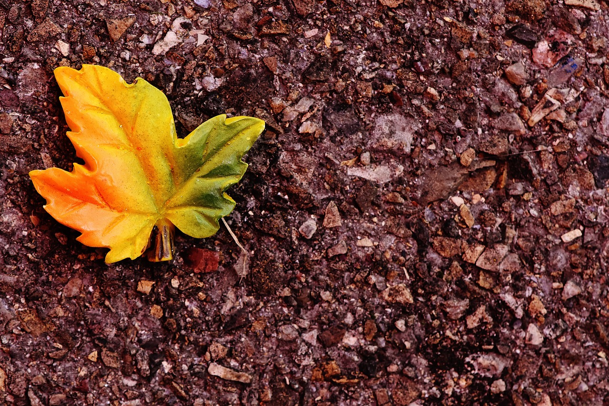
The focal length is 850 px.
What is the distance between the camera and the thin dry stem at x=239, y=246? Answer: Approx. 19.0 centimetres.
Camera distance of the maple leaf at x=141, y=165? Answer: Approx. 17.9 centimetres.
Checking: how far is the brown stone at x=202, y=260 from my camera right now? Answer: Approx. 18.9 centimetres.
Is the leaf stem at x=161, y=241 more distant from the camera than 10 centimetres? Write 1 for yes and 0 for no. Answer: 1
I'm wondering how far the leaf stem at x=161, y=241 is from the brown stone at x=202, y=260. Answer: Approx. 1.1 centimetres.
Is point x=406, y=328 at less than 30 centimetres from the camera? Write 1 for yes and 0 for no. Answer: 1
